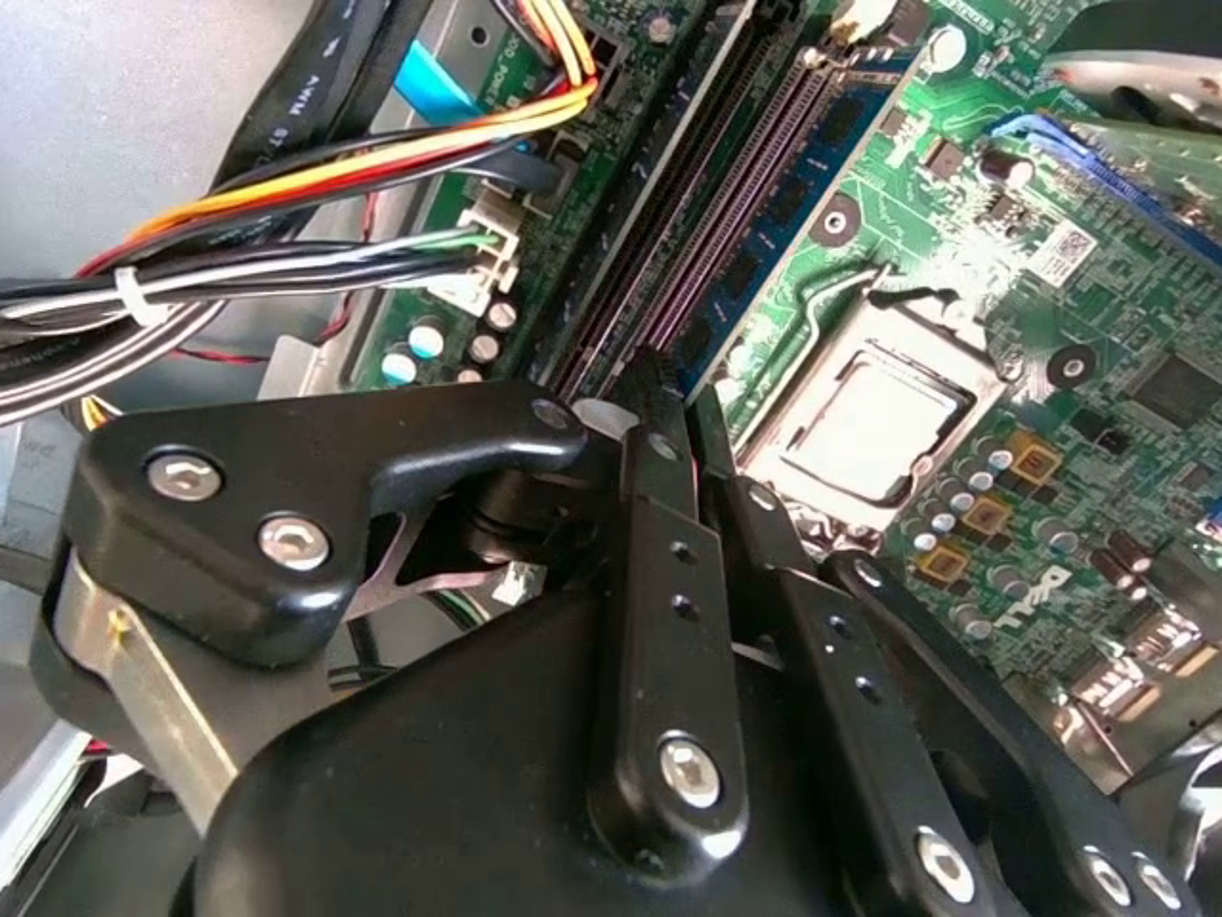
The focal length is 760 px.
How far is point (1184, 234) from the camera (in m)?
0.164
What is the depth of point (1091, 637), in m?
0.235
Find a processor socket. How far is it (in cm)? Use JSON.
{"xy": [898, 390], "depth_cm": 18.4}
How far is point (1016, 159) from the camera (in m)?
0.153
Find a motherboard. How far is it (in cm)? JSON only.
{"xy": [936, 276], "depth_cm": 17.5}
